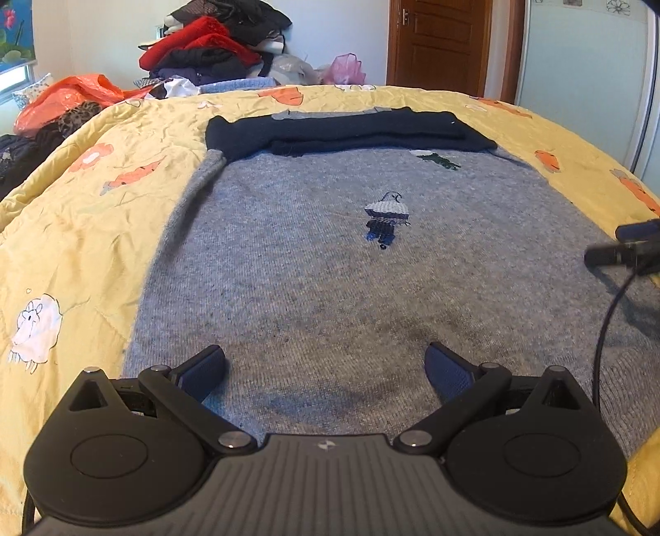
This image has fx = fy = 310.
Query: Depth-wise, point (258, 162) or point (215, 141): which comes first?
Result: Point (258, 162)
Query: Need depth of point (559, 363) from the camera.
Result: About 0.128 m
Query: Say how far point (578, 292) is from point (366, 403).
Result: About 0.171 m
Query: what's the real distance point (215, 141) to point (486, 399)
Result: About 0.394 m
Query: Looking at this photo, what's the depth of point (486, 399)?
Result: About 0.071 m
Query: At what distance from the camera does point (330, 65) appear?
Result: About 1.831 m
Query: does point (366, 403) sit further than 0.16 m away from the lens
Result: Nope
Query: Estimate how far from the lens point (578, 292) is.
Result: About 0.164 m
